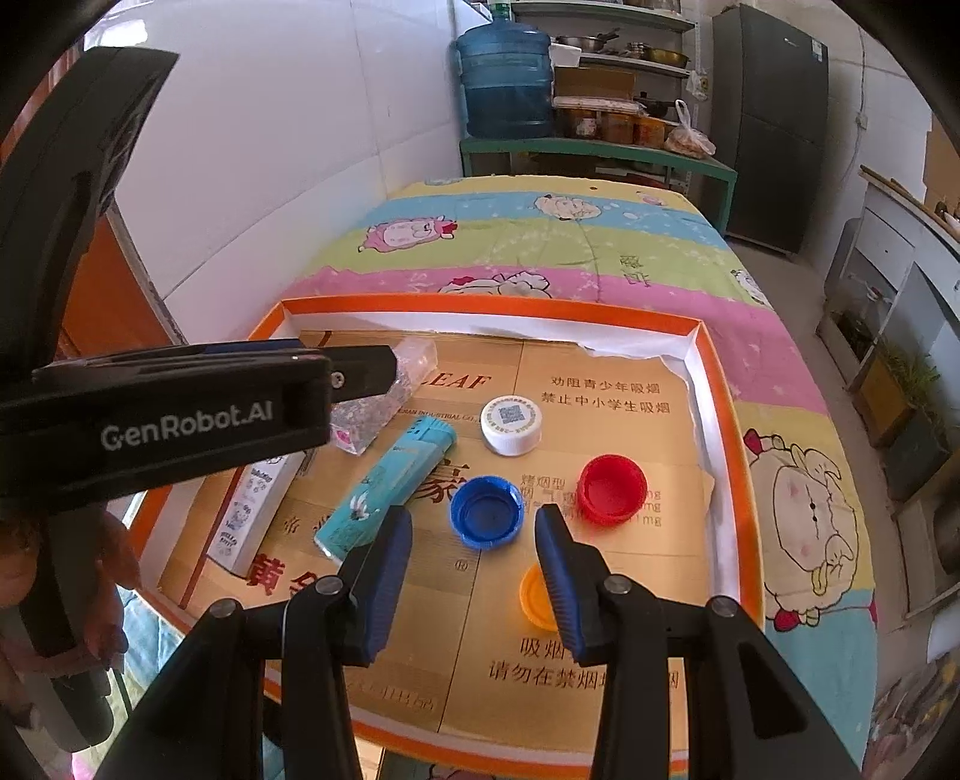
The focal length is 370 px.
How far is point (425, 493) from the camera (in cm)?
16.8
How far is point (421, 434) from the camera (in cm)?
17.2
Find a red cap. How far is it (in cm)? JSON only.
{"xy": [611, 486], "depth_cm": 15.6}
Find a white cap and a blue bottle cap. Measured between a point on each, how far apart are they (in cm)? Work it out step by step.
White cap: pixel (511, 420), depth ≈ 17.3 cm
Blue bottle cap: pixel (488, 504), depth ≈ 15.6 cm
Gap across the image ≈ 3.8 cm
Depth gap = 17.3 − 15.6 = 1.7 cm
Total distance = √(gap across the image² + depth gap²) = √(3.8² + 1.7²) = 4.2 cm
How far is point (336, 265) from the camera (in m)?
0.351
